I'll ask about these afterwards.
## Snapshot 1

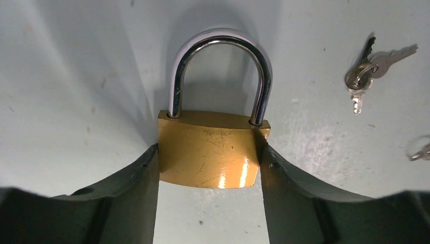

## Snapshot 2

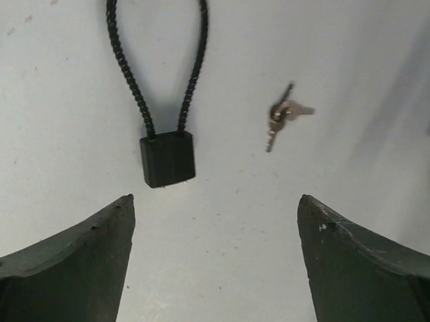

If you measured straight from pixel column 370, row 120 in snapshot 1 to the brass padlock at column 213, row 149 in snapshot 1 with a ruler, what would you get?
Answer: 128 mm
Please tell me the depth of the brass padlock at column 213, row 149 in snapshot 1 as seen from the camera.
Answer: 125 mm
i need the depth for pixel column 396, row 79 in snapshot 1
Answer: 146 mm
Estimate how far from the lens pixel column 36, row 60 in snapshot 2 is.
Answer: 181 mm
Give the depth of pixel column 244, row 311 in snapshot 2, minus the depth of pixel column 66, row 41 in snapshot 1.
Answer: 238 mm
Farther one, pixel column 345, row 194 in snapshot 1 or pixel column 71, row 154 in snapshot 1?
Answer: Pixel column 71, row 154 in snapshot 1
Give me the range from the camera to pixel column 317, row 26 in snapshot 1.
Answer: 116 mm
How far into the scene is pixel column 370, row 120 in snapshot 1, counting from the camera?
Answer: 166 mm
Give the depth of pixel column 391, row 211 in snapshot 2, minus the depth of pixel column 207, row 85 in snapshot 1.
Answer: 261 mm
